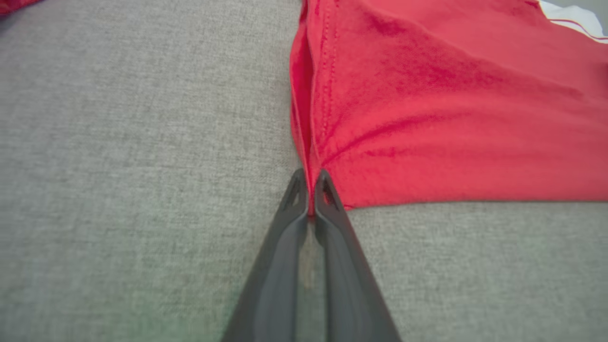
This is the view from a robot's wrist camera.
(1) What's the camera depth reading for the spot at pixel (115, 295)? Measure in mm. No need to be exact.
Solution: Estimated at 72 mm.
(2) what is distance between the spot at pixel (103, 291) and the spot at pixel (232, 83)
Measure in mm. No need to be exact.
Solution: My estimate is 94 mm.
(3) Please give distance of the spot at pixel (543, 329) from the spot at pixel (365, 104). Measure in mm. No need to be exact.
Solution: roughly 125 mm
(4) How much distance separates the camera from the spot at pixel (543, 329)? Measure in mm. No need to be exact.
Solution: I'd say 88 mm.
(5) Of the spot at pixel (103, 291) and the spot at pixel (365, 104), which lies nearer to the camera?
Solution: The spot at pixel (103, 291) is nearer.
